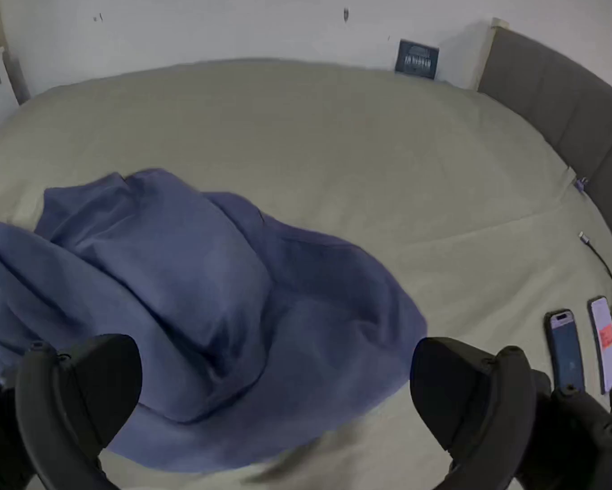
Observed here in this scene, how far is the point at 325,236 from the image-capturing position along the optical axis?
0.832 feet

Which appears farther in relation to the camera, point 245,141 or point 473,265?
point 245,141

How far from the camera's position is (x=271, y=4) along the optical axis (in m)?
0.598

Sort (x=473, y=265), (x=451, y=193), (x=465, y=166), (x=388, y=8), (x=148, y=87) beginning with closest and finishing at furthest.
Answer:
(x=473, y=265), (x=451, y=193), (x=465, y=166), (x=148, y=87), (x=388, y=8)

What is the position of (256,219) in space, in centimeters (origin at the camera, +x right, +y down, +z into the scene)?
(-5.0, -2.6, 25.3)

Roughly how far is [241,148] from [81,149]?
0.326 m

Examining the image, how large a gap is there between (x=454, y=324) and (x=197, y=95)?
62.9cm

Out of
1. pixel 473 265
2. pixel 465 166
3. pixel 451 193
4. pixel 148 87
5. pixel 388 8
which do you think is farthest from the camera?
pixel 388 8

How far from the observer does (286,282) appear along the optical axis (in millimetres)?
225

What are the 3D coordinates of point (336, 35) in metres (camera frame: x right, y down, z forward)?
(0.133, -0.738, 0.702)

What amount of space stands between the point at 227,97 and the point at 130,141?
0.232m

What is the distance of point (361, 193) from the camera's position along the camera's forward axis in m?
0.316

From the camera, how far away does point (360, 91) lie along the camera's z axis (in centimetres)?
55.0

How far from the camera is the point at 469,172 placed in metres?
0.371

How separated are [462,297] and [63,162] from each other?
2.103ft

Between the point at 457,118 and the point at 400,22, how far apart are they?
1.695ft

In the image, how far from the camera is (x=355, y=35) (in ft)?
2.303

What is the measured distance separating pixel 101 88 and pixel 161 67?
0.908 ft

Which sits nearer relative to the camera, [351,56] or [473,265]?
[473,265]

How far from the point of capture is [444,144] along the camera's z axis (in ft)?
1.364

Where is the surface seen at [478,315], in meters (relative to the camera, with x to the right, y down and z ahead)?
(0.185, 0.079, 0.230)

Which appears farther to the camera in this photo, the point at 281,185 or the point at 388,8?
the point at 388,8

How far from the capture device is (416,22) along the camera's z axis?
2.112 ft
